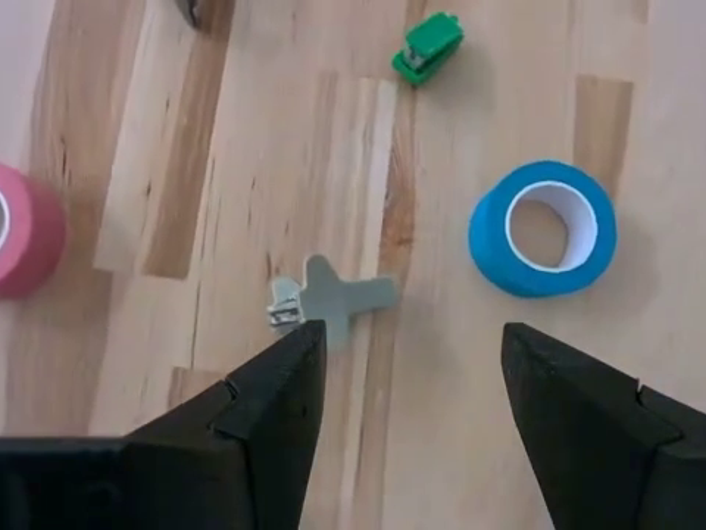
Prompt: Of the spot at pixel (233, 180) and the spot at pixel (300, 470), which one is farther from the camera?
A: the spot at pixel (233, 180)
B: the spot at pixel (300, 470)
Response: A

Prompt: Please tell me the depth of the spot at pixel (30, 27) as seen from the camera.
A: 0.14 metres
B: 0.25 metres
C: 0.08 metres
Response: B

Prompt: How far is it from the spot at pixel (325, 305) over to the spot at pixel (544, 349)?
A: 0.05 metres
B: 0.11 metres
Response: B

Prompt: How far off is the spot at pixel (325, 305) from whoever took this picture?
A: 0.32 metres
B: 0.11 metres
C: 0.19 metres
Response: C

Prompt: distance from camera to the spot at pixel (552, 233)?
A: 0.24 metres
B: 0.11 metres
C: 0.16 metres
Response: A

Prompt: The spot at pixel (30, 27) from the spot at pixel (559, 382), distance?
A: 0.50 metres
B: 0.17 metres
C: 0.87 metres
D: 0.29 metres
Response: D

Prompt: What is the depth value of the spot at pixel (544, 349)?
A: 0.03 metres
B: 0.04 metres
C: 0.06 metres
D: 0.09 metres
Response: D

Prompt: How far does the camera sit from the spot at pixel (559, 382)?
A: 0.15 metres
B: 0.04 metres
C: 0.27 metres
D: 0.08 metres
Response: D

